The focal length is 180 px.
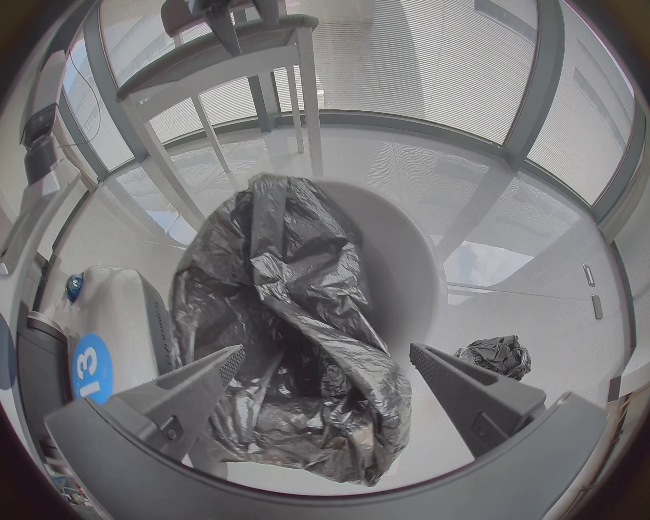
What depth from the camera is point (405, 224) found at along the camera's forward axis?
0.493 ft

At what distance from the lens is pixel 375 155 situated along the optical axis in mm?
642

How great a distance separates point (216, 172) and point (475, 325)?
1062 millimetres

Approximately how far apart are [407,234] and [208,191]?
2.454 ft

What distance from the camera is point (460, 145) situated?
2.348ft

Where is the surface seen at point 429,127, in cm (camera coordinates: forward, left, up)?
(71.7, -56.7, 71.5)

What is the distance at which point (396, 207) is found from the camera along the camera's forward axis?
6.11 inches

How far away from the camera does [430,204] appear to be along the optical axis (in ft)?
1.604

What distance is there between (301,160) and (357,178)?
25.0 cm

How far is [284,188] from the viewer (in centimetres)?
17.6

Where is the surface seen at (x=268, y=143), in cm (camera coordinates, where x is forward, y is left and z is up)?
(76.4, 27.9, 59.0)

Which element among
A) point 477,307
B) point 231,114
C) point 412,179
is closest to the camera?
point 477,307

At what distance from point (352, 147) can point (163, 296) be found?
0.880m

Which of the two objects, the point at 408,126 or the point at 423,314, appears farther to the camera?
the point at 408,126

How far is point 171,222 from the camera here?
1.753 feet

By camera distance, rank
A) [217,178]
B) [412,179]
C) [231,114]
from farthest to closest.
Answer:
1. [231,114]
2. [217,178]
3. [412,179]

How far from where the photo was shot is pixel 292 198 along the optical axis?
17.5 centimetres

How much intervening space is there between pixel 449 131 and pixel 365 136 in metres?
0.495

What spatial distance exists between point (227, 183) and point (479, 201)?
960 mm

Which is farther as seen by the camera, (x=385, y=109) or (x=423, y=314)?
(x=385, y=109)

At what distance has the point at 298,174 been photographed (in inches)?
23.58

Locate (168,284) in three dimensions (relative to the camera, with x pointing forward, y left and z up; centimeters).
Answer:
(40.5, 45.3, -7.0)

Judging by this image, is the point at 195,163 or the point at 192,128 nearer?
the point at 195,163
